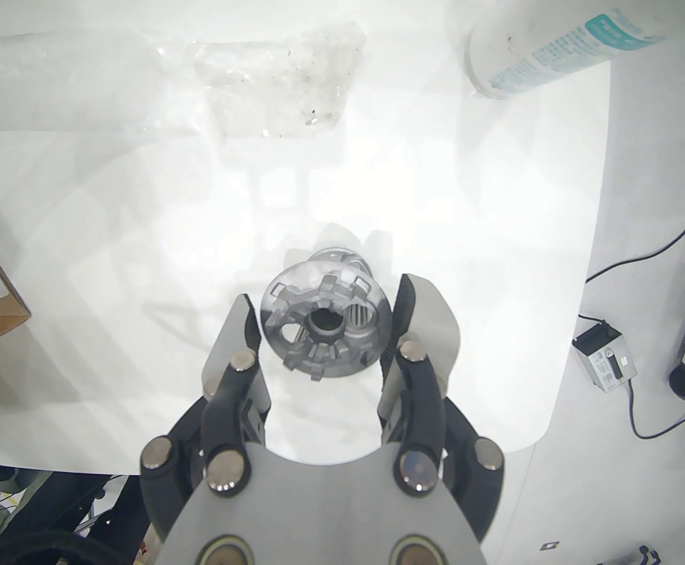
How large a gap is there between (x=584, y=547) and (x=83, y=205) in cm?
269.6

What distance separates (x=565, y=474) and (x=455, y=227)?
5.623ft

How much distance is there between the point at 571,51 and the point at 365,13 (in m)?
0.089

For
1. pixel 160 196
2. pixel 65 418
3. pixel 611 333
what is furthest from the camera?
pixel 611 333

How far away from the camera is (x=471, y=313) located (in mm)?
172

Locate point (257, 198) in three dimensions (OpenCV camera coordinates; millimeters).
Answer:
(-45, -50, 147)

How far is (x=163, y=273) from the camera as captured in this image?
0.558ft

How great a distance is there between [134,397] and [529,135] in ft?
1.130

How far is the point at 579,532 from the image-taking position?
52.43 inches

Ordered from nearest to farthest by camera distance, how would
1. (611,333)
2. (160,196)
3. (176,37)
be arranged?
(176,37) → (160,196) → (611,333)

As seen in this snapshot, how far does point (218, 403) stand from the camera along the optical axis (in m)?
0.073

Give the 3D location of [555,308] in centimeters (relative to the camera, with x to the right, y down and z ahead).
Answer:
(14.8, 1.5, 16.8)

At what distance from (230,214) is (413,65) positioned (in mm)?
124

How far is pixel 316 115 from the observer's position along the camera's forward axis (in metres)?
0.128

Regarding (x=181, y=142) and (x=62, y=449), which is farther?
(x=62, y=449)

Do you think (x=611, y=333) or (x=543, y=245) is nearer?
(x=543, y=245)

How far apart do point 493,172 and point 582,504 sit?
6.706 feet

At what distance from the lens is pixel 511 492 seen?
1.207m

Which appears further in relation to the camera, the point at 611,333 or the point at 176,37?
the point at 611,333

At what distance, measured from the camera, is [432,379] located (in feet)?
0.255

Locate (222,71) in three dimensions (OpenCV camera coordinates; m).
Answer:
(-0.056, -0.107, 0.120)

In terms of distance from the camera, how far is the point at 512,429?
0.712 ft

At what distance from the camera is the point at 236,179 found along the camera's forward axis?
143 millimetres
